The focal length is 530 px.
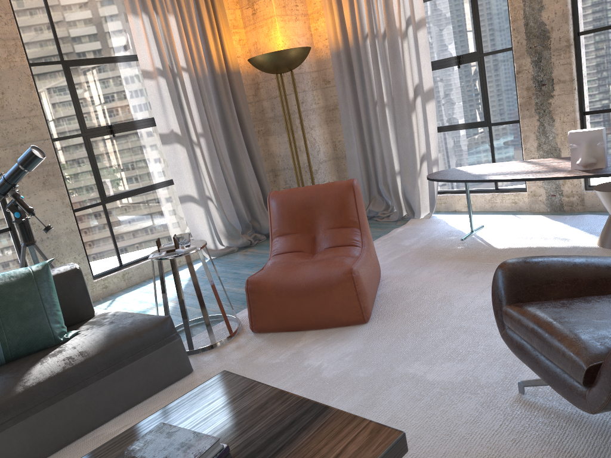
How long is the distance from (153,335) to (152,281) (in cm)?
228

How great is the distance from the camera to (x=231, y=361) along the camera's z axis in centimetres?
299

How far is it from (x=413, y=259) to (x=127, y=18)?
11.3 feet

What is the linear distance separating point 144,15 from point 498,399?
444cm

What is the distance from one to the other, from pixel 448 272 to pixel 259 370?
1568 millimetres

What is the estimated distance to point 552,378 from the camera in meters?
1.77

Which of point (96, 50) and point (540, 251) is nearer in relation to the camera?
point (540, 251)

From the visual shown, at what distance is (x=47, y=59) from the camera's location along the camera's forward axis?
4449 millimetres

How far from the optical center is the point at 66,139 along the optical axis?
4.58m

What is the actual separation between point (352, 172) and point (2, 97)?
3338 millimetres

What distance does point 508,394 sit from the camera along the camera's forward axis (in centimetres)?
219

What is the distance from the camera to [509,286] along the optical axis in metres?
2.09

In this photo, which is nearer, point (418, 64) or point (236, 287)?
point (236, 287)

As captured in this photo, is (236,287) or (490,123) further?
(490,123)

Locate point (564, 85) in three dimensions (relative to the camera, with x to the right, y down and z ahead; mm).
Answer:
(2093, -1161, 4282)

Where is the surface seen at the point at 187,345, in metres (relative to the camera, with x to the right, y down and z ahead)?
(-0.74, 0.74, 3.34)

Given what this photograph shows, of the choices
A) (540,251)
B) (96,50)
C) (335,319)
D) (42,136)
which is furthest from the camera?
(96,50)

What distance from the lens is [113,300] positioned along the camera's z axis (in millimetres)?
4610

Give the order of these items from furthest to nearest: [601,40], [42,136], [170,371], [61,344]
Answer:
1. [42,136]
2. [601,40]
3. [170,371]
4. [61,344]

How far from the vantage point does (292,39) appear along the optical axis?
5.66 metres

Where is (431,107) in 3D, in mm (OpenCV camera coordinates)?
(1172, -1133, 4937)

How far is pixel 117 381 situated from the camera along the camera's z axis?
264 centimetres

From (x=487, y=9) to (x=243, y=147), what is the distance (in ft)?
8.75
